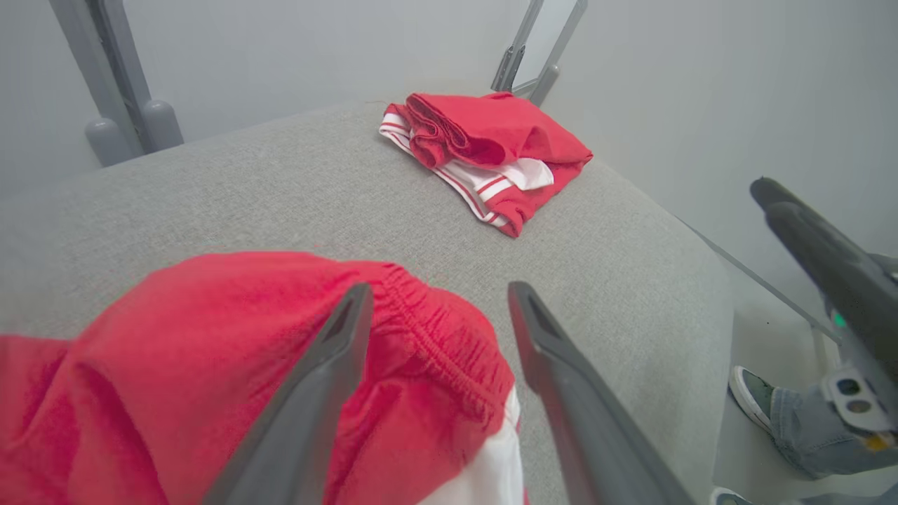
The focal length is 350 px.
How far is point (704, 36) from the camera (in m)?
0.74
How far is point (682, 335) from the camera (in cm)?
31.1
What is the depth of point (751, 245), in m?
0.81
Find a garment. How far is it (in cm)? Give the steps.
Pixel: (487, 132)
Edges: (432, 95), (550, 198)
Apparent span = sqrt((550 - 432)^2 + (198 - 95)^2) = 157 px
True span: about 14.8 cm
Depth = focal length * true span / apparent span = 350 * 14.8 / 157 = 33.0 cm
